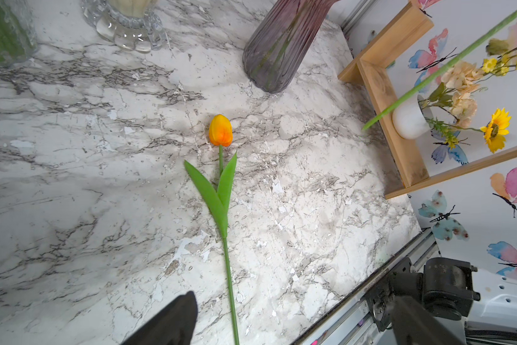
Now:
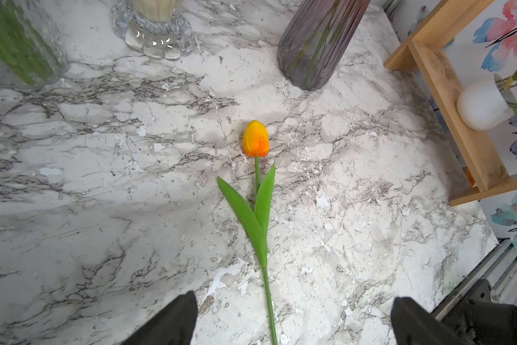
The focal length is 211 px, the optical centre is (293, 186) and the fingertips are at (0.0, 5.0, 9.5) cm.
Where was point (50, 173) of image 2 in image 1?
[22, 146]
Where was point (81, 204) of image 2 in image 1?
[53, 175]
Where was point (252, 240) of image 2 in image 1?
[214, 216]
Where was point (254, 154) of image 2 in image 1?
[219, 143]
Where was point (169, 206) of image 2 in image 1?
[139, 183]
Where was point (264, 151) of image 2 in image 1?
[227, 142]
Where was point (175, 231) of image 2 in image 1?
[144, 204]
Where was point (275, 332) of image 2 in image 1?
[232, 292]
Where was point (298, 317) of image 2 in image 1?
[253, 280]
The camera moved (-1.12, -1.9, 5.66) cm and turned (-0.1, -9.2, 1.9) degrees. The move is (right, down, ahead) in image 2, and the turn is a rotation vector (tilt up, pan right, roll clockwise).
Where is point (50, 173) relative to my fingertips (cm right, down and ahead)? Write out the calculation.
In image 1: (22, 146)
Lens distortion: small
Without the rotation = (22, 146) rotated by (0.1, 9.2, -1.9) degrees = (96, 159)
Shift in x = 96 - 50 = 46 px
Pixels from centre = 96 - 293 = -197 px
Depth = (focal length × move right - pixels from centre × move ahead) / shift = (211 × (-1.12) - (-197) × 5.66) / 46 = (-236.32 - (-1115.02)) / 46 = 878.7 / 46 = 19.1 cm
Right of the camera = (x - centre x) × depth / focal length = (50 - 293) × 19.1 / 211 = -22.0 cm
Down from the camera = (y - centre y) × depth / focal length = (173 - 186) × 19.1 / 211 = -1.2 cm
From the fingertips = (right, down, depth) - fingertips = (-22.0, -1.2, 19.1) - (0.0, 5.0, 9.5) = (-22.0, -6.2, 9.6) cm
Would closing now pinch that exact spot? no
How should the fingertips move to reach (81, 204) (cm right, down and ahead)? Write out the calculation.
In image 1: (53, 175)
Lens distortion: small
Without the rotation = (53, 175) rotated by (0.1, 9.2, -1.9) degrees = (119, 183)
Shift in x = 119 - 81 = 38 px
Pixels from centre = 119 - 293 = -174 px
Depth = (focal length × move right - pixels from centre × move ahead) / shift = (211 × (-1.12) - (-174) × 5.66) / 38 = (-236.32 - (-984.84)) / 38 = 748.52 / 38 = 19.7 cm
Right of the camera ≈ -19.9 cm
Down from the camera ≈ 1.5 cm
From the fingertips = (right, down, depth) - fingertips = (-19.9, 1.5, 19.7) - (0.0, 5.0, 9.5) = (-19.9, -3.5, 10.2) cm
Would closing now pinch that exact spot? no
